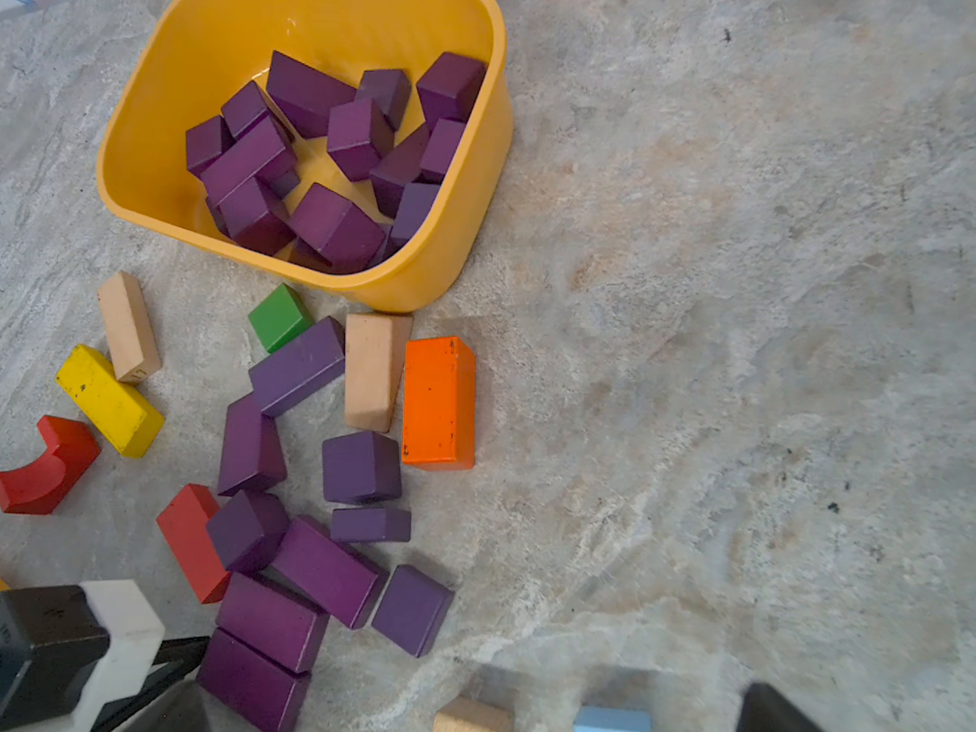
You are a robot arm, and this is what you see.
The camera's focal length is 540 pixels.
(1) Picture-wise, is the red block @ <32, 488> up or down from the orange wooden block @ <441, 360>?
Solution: down
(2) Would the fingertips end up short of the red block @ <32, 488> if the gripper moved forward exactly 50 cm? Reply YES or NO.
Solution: NO
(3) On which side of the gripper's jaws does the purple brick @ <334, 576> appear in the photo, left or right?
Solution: left
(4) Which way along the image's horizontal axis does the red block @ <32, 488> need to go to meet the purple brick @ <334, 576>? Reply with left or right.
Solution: right
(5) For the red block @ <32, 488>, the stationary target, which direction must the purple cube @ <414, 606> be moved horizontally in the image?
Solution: left
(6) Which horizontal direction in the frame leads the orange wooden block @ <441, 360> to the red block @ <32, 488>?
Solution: left
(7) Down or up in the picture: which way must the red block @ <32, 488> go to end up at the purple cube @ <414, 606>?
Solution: down
